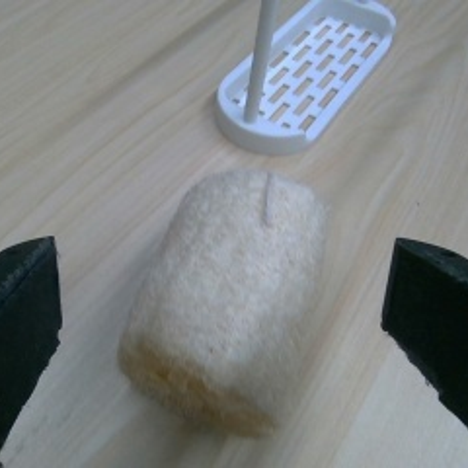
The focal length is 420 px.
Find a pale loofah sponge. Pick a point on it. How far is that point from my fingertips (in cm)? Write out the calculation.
Where the fingertips would meet: pixel (221, 262), depth ≈ 11.4 cm
Pale loofah sponge: pixel (211, 336), depth ≈ 12.5 cm
Ahead = object depth − fingertip depth = 12.5 − 11.4 = 1.1 cm
Right of the fingertips ≈ -0.2 cm
Down from the fingertips ≈ 2.3 cm
Straight-line distance = √(ahead² + right² + down²) = √(1.1² + (-0.2)² + 2.3²) = 2.6 cm
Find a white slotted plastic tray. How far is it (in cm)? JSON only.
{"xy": [332, 41], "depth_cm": 30.3}
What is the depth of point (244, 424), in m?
0.135
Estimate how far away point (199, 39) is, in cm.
30.6
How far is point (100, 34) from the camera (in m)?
0.309
